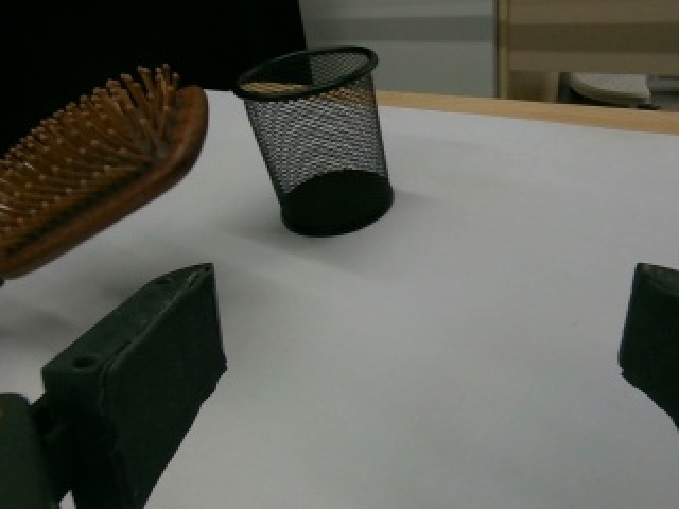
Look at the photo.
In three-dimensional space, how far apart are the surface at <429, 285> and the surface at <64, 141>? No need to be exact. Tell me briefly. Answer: 20 centimeters or so.
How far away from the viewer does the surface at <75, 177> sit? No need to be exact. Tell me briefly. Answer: Its depth is about 22 centimeters.
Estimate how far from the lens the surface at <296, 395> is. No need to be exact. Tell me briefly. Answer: Roughly 21 centimeters from the viewpoint.
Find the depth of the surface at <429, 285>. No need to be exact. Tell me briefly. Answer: Depth: 25 centimeters.
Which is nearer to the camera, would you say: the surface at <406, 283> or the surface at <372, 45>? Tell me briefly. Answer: The surface at <406, 283>, by the look of it.
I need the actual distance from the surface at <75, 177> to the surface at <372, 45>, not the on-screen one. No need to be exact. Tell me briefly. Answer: Looks like 155 centimeters.
